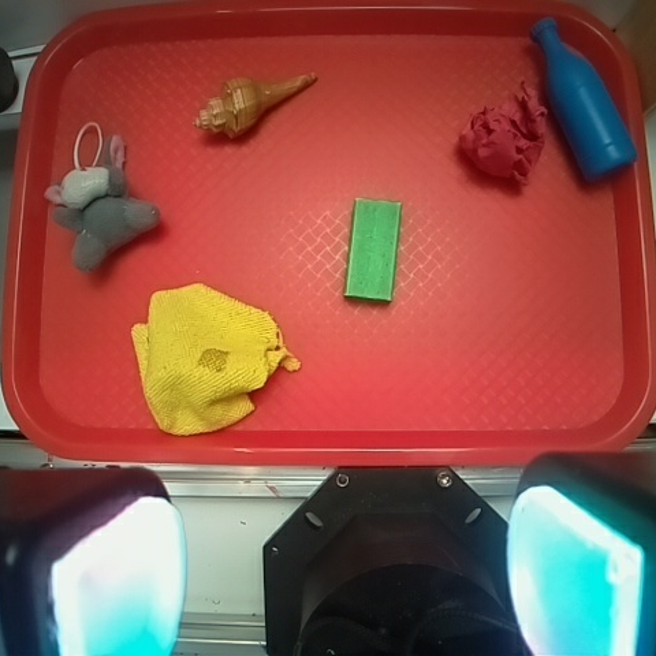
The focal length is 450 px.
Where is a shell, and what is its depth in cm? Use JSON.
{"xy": [250, 103], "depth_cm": 28.2}
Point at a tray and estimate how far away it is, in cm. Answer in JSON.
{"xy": [327, 442], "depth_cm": 27.1}
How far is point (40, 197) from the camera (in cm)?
29.2
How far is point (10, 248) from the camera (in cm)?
28.0
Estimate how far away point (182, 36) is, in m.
0.301
